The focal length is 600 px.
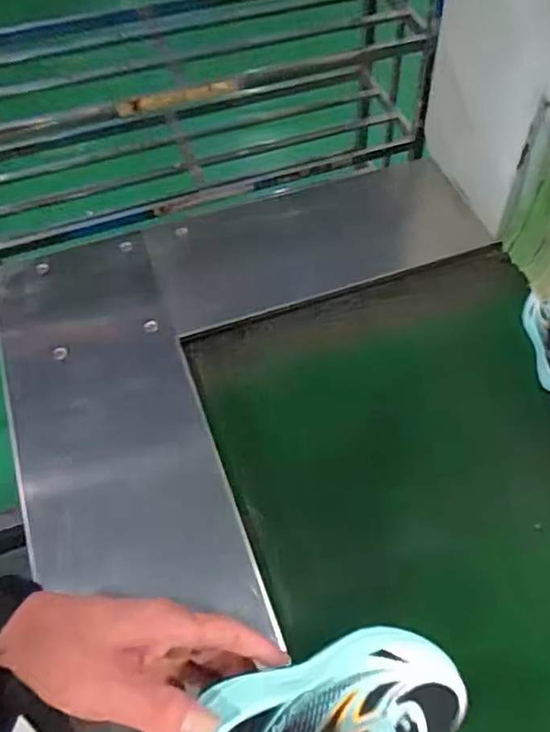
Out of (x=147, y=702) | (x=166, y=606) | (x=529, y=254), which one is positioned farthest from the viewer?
(x=529, y=254)

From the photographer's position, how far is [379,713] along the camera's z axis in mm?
359

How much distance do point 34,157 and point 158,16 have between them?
385 mm

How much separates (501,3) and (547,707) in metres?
1.03

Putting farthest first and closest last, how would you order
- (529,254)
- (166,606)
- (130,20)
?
(130,20) > (529,254) > (166,606)

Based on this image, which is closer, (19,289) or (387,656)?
(387,656)

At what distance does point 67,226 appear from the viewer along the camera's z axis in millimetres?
1268

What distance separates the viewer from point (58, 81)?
113.3 cm

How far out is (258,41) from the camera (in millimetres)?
1164

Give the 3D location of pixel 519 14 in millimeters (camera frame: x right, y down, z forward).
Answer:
(407, -581, 962)

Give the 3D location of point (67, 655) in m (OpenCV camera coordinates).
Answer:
(-0.110, 0.159, 0.344)

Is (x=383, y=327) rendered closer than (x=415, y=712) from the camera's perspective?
No

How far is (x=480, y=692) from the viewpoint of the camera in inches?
26.65

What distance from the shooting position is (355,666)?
0.39 meters

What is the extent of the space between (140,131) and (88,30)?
21.6 centimetres

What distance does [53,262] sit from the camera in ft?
3.35

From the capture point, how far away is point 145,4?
1173mm

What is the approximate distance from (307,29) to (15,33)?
541mm

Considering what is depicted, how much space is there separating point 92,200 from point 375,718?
116.2 centimetres

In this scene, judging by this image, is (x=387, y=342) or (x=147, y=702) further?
(x=387, y=342)

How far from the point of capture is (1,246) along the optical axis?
1.20 metres

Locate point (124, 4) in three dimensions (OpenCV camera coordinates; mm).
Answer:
(-271, -674, 1180)

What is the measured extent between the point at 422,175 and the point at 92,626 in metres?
0.89
